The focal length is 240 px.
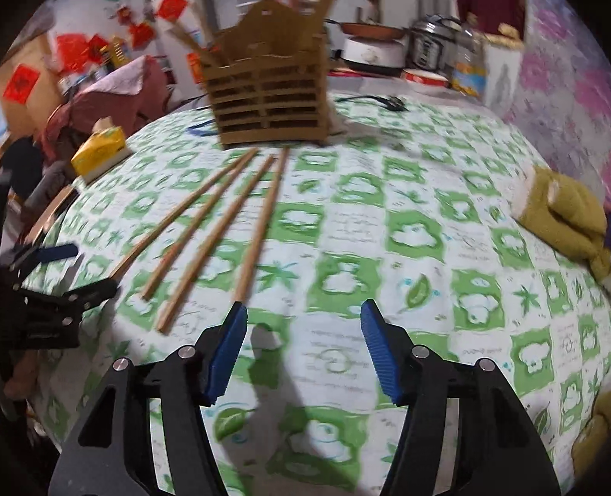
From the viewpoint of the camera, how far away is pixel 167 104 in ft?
6.35

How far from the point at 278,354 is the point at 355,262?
75mm

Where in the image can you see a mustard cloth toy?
[563,213]

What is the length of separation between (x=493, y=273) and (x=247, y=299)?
17.2 cm

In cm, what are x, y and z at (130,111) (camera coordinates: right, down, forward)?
(-127.0, -98.3, 115.1)

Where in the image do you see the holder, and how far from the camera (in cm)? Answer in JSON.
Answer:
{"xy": [269, 97], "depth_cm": 23.2}

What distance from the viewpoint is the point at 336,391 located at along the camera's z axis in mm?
102

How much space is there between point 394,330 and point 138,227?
238 mm

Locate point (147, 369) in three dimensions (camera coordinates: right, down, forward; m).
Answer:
(-0.055, 0.042, 0.061)

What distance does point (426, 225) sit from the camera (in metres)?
0.17

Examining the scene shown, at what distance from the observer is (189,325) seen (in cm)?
13.1

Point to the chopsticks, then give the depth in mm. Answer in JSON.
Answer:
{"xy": [214, 235], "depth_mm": 176}

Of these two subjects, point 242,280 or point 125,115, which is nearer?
point 242,280

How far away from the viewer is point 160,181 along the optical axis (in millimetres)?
250

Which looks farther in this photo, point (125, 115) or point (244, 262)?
point (125, 115)

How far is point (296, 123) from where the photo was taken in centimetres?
25.5

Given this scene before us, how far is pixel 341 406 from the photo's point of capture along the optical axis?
9.6 centimetres

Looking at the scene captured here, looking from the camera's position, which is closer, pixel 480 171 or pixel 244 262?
pixel 244 262

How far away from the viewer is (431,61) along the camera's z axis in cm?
51.2

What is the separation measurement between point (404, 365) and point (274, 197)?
17.1 centimetres
